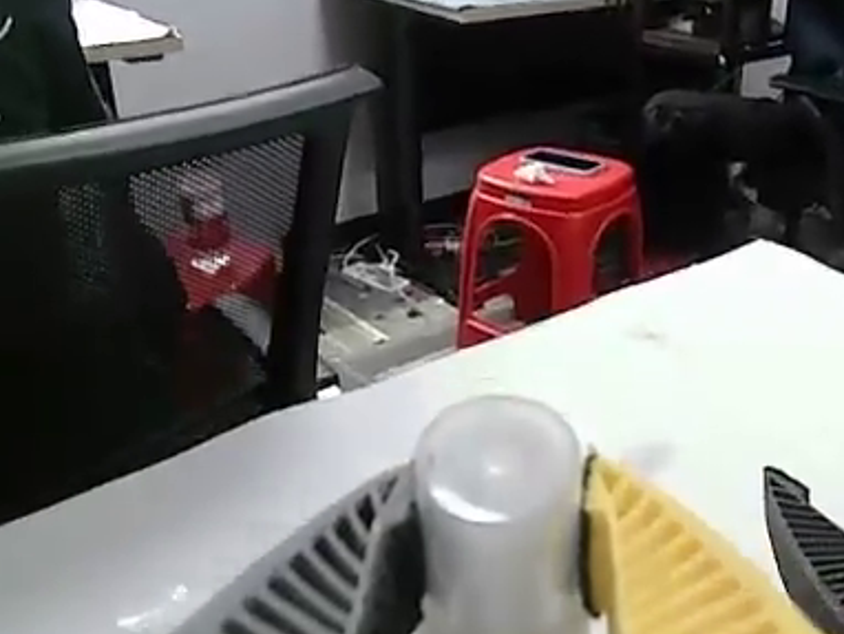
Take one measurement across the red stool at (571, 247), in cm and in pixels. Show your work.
Physical size: about 36.0 cm
Opposite edges: (462, 247), (641, 247)
Size in pixels = 641 - 462 = 179 px
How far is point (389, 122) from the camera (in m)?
2.279
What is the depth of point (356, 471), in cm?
53.2
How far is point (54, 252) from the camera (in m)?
0.517
